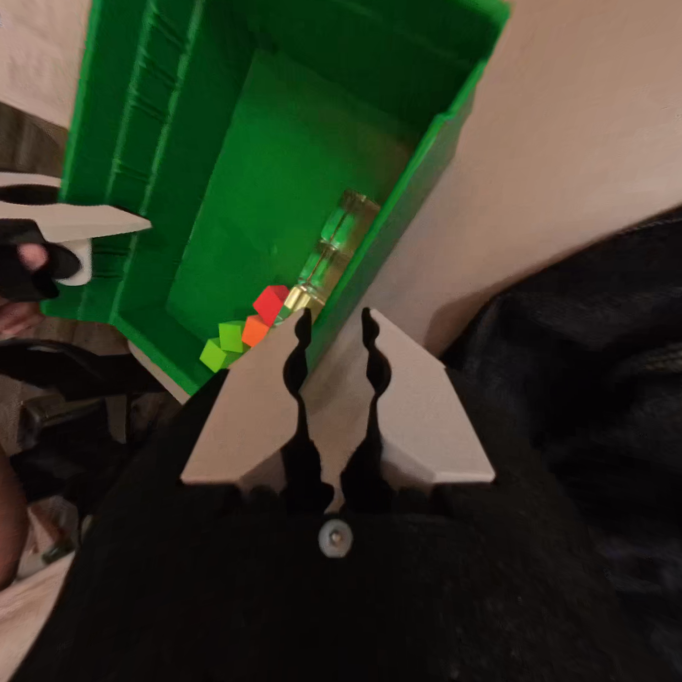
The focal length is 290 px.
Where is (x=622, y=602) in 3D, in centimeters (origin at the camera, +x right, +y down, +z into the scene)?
(15.7, 14.5, 15.9)

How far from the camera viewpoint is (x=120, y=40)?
6.81 inches

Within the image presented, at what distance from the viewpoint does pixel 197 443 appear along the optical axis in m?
0.07

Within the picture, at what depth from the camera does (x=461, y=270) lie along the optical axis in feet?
0.69

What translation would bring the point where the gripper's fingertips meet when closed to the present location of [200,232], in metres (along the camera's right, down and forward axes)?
(-0.141, -0.094, 0.137)

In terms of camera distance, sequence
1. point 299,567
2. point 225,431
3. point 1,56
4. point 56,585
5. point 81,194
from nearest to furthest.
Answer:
point 299,567, point 225,431, point 81,194, point 56,585, point 1,56

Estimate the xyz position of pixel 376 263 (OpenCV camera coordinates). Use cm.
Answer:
(2.4, -5.3, 19.4)

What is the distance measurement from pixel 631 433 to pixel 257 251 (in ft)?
0.92

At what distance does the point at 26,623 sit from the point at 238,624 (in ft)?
1.16

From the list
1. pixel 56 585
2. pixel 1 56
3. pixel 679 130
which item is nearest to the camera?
pixel 679 130

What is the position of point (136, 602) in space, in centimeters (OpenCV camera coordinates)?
(-3.0, 3.9, 4.3)

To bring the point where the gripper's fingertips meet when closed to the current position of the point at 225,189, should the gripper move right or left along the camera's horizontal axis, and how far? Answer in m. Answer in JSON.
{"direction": "left", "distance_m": 0.108}

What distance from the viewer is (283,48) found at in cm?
21.6

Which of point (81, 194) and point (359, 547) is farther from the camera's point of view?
point (81, 194)

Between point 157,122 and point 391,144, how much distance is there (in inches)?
6.86

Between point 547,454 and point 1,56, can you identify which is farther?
point 1,56

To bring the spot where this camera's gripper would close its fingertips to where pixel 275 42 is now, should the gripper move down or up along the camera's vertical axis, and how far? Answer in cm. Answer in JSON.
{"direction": "up", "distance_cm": 20.8}

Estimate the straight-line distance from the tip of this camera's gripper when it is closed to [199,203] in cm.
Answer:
22.1

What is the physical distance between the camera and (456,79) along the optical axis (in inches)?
5.38

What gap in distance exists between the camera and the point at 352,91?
209 millimetres

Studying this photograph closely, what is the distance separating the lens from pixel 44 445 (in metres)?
1.54

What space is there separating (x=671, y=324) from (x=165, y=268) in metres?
0.37

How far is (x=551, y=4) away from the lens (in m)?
0.17

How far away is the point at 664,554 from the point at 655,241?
0.14 m

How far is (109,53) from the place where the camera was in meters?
0.17

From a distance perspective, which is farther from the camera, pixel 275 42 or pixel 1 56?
pixel 1 56

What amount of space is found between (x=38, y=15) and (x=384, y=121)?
0.76m
